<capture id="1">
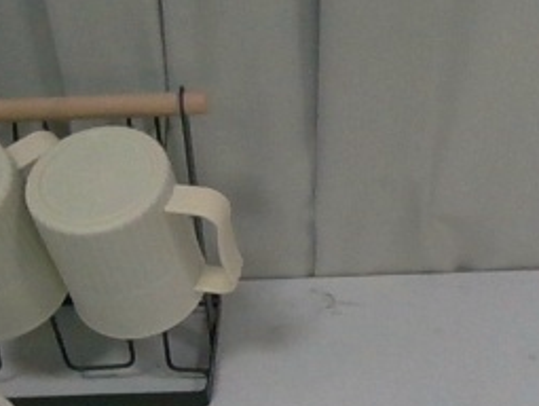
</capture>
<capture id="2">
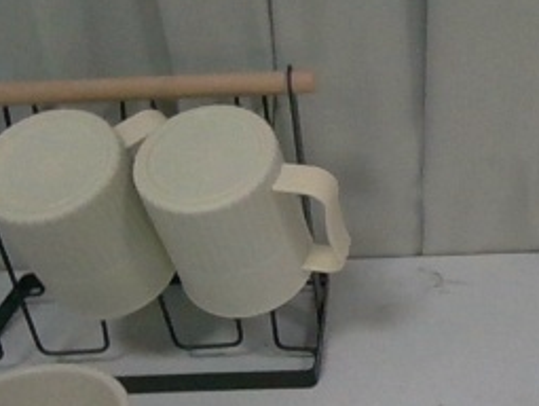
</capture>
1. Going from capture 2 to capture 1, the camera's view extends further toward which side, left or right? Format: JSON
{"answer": "right"}
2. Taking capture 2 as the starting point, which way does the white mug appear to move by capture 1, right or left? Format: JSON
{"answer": "left"}
